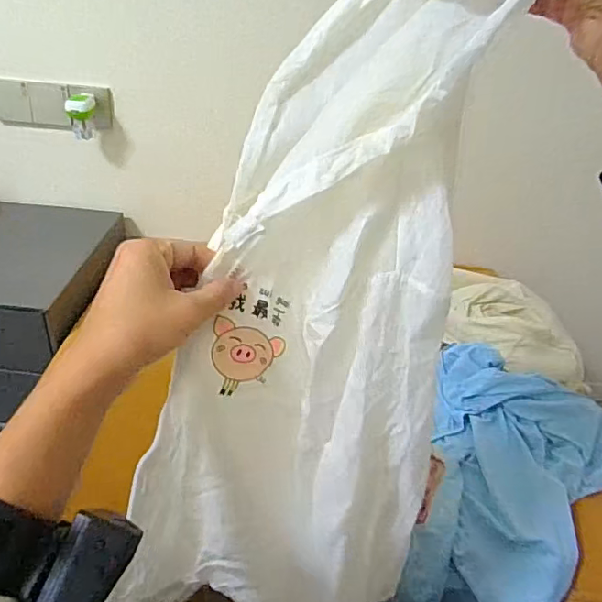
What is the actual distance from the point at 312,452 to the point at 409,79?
26.1cm

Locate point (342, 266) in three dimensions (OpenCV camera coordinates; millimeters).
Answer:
(27, -23, 349)

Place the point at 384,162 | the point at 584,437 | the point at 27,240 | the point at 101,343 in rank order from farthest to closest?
1. the point at 27,240
2. the point at 584,437
3. the point at 384,162
4. the point at 101,343

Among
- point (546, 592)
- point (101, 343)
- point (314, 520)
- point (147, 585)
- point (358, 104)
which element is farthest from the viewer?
point (546, 592)

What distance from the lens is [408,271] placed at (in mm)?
362

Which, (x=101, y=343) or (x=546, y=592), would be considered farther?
(x=546, y=592)

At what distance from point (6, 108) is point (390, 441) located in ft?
3.483

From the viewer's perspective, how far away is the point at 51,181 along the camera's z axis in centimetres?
127.3

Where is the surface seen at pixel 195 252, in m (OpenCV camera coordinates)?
(-0.070, -0.032, 0.339)

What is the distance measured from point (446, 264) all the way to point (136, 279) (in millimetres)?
202

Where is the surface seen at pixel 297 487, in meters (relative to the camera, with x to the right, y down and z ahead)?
(-0.004, 0.139, 0.397)

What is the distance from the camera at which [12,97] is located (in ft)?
3.360

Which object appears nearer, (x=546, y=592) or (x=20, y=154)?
(x=546, y=592)

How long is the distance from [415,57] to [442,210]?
9.7 centimetres

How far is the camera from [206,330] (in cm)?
35.3

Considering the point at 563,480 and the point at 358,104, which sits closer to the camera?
the point at 358,104

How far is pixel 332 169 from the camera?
318 mm

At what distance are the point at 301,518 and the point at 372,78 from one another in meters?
0.315

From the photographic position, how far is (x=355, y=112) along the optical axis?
12.42 inches

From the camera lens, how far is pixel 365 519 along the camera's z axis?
412 millimetres

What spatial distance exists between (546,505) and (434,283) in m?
0.450

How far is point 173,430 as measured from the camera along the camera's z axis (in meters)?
0.418

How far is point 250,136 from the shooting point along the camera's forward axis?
0.335m
